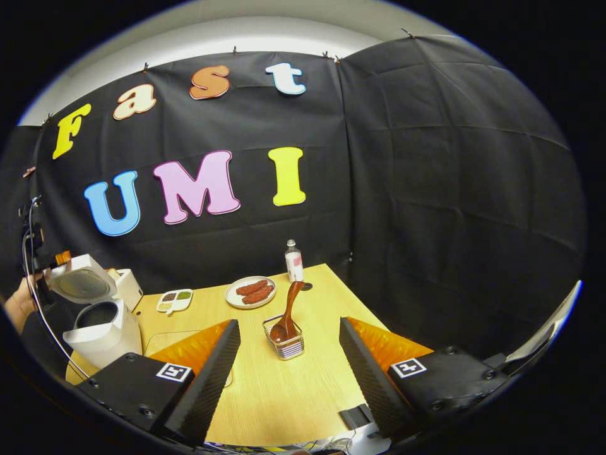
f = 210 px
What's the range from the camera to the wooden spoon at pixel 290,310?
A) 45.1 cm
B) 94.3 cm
A) 45.1 cm
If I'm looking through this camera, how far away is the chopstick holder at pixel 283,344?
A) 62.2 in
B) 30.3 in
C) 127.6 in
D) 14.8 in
D) 14.8 in
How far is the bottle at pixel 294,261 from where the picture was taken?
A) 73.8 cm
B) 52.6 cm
A) 73.8 cm
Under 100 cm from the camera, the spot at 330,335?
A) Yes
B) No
A) Yes
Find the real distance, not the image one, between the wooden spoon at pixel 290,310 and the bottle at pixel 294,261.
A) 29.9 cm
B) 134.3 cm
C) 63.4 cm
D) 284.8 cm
A) 29.9 cm
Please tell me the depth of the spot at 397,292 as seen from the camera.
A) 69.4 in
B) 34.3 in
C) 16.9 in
B) 34.3 in
